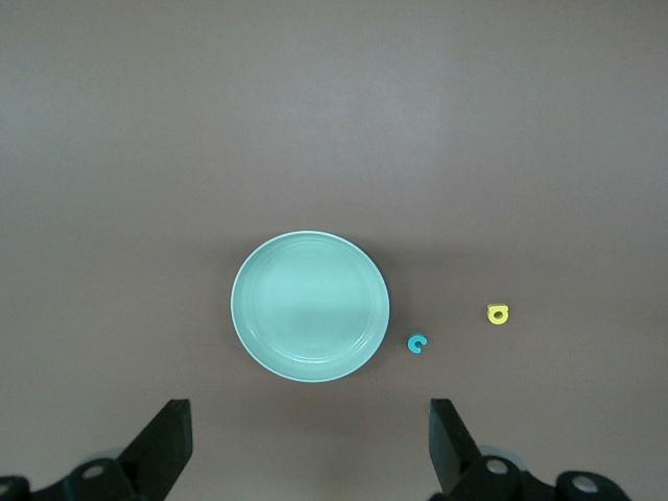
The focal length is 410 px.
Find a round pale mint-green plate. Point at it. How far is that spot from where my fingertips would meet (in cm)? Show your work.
Where the fingertips would meet: pixel (311, 408), depth ≈ 16.4 cm
Round pale mint-green plate: pixel (309, 294), depth ≈ 52.2 cm
Ahead = object depth − fingertip depth = 52.2 − 16.4 = 35.8 cm
Right of the fingertips ≈ -2.5 cm
Down from the fingertips ≈ -1.1 cm
Total distance = √(ahead² + right² + down²) = √(35.8² + (-2.5)² + (-1.1)²) = 35.9 cm
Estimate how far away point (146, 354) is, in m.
0.555
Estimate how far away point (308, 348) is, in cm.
53.5
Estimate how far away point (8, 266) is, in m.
0.539
